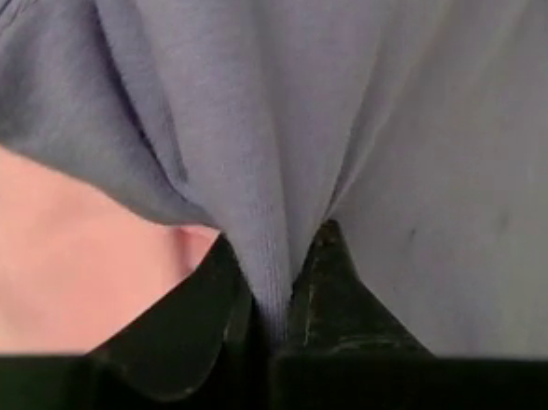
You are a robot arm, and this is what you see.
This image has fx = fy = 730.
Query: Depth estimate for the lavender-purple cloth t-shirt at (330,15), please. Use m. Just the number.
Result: 0.139
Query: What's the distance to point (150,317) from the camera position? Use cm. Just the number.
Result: 9.5
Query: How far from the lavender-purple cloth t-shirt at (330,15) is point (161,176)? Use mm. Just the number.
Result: 46
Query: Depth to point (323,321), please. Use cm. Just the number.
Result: 9.2
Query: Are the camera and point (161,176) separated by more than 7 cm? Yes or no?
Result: yes
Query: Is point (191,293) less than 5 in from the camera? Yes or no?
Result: yes
